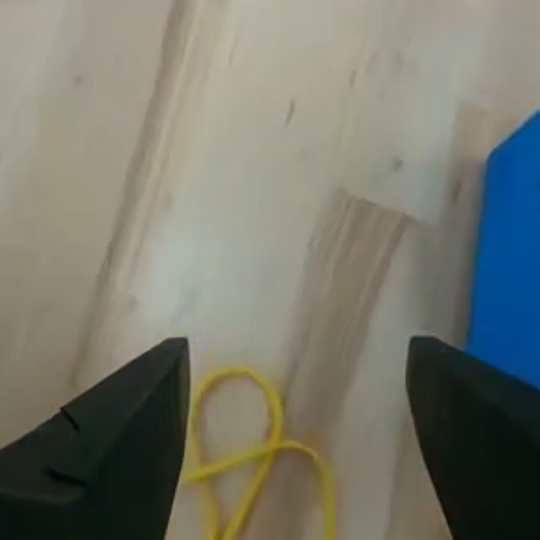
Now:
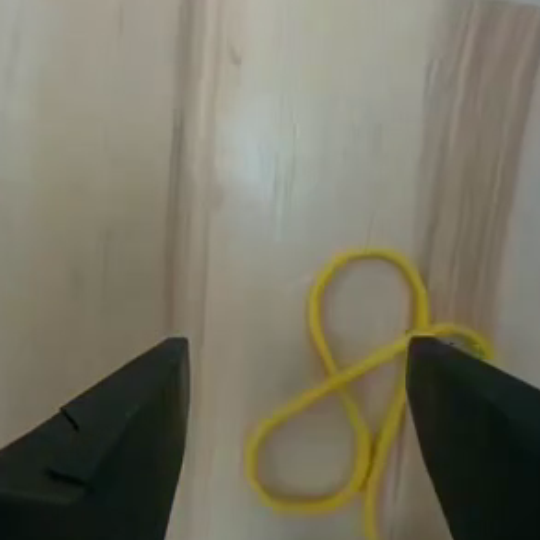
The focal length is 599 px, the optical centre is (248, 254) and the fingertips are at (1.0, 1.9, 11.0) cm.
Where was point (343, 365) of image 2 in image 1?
[209, 461]
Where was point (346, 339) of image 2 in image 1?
[214, 440]
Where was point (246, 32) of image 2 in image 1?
[179, 183]
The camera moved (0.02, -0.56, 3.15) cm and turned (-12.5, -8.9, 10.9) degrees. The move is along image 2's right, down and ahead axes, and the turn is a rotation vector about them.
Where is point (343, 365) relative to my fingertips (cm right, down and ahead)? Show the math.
Match in image 1: (209, 461)
Lens distortion: small
Without the rotation = (209, 461) rotated by (12.5, 8.9, -10.9) degrees = (328, 319)
Parallax in y = 319 - 365 = -46 px
Pixels from centre = 319 - 254 = 65 px
Depth = (focal length * move down - pixels from centre * move ahead) / parallax = (599 * (-0.56) - 65 * 3.15) / (-46) = (-335.44 - 204.75) / (-46) = -540.19 / (-46) = 11.7 cm
Right of the camera = (x - centre x) * depth / focal length = (343 - 248) * 11.7 / 599 = 1.9 cm
Down from the camera = (y - centre y) * depth / focal length = (365 - 254) * 11.7 / 599 = 2.2 cm
From the fingertips = (right, down, depth) - fingertips = (1.9, 2.2, 11.7) - (1.0, 1.9, 11.0) = (0.9, 0.3, 0.7) cm
Between the fingers? maybe
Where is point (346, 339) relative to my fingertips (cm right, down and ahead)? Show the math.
Match in image 1: (214, 440)
Lens distortion: small
Without the rotation = (214, 440) rotated by (12.5, 8.9, -10.9) degrees = (329, 299)
Parallax in y = 299 - 339 = -40 px
Pixels from centre = 299 - 254 = 45 px
Depth = (focal length * move down - pixels from centre * move ahead) / parallax = (599 * (-0.56) - 45 * 3.15) / (-40) = (-335.44 - 141.75) / (-40) = -477.19 / (-40) = 11.9 cm
Right of the camera = (x - centre x) * depth / focal length = (346 - 248) * 11.9 / 599 = 1.9 cm
Down from the camera = (y - centre y) * depth / focal length = (339 - 254) * 11.9 / 599 = 1.7 cm
From the fingertips = (right, down, depth) - fingertips = (1.9, 1.7, 11.9) - (1.0, 1.9, 11.0) = (0.9, -0.2, 0.9) cm
Between the fingers? maybe
